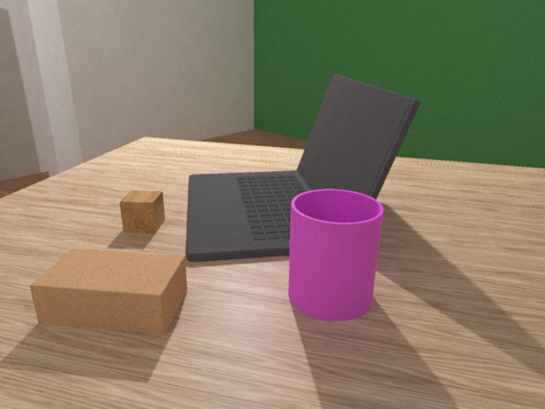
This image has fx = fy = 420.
Q: What's the z-distance of the mug at (334, 253) from the camera in meters? Answer in a sentence.
A: The distance from the camera to the mug at (334, 253) is 0.392 m.
Q: Which of these two is further from the camera: the block at (142, 211), the surface at (451, 178)? Answer in a sentence.
A: Given the block at (142, 211) and the surface at (451, 178), the farther one from the lens is the surface at (451, 178).
Q: Please tell me the depth of the surface at (68, 255) as seen from the camera. In meters, please. Answer in a sentence.
A: From the lens, the surface at (68, 255) is about 0.447 m away.
